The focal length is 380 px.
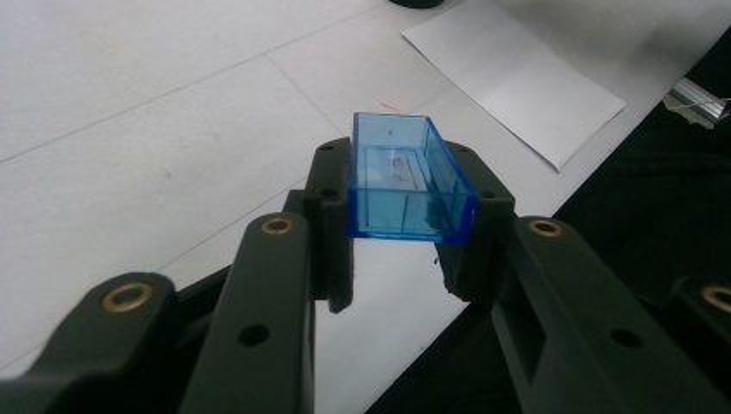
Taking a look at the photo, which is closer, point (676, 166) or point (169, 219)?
point (169, 219)

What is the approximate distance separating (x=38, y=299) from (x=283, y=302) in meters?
0.16

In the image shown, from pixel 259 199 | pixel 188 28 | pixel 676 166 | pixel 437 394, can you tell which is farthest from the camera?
pixel 676 166

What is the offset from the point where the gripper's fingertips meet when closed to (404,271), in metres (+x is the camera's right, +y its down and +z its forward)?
(0.015, 0.038, 0.086)

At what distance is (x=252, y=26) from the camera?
0.26 m

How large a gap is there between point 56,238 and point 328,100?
15.9 cm

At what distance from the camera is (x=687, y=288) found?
66 millimetres

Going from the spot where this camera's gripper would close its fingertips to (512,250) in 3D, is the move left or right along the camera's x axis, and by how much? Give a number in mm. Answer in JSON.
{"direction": "right", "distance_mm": 27}

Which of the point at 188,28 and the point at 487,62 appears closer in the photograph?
the point at 188,28

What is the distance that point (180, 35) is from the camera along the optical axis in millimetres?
241

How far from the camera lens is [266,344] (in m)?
0.05

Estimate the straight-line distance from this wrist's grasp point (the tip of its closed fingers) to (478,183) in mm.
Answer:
27

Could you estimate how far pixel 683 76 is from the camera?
325 mm

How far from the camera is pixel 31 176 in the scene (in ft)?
0.59

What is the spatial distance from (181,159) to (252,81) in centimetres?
6.8

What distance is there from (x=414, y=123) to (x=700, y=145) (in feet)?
1.04

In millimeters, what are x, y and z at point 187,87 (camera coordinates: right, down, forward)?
(-107, -72, 223)

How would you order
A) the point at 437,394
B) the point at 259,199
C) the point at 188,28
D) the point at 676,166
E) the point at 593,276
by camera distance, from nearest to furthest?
the point at 593,276 → the point at 437,394 → the point at 259,199 → the point at 188,28 → the point at 676,166

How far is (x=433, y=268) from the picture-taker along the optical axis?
197 millimetres

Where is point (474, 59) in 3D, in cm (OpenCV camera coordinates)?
(8.3, -11.2, 28.2)

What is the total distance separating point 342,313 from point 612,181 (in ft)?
0.76

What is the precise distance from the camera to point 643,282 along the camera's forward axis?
228 millimetres

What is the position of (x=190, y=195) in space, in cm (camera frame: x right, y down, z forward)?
(-9.0, -0.6, 19.1)

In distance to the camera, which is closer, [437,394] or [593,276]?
[593,276]

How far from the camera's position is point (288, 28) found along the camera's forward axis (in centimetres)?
26.2

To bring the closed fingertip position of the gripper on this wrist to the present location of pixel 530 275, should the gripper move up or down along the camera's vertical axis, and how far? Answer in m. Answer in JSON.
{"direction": "down", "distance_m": 0.018}

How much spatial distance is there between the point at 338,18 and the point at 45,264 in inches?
9.21
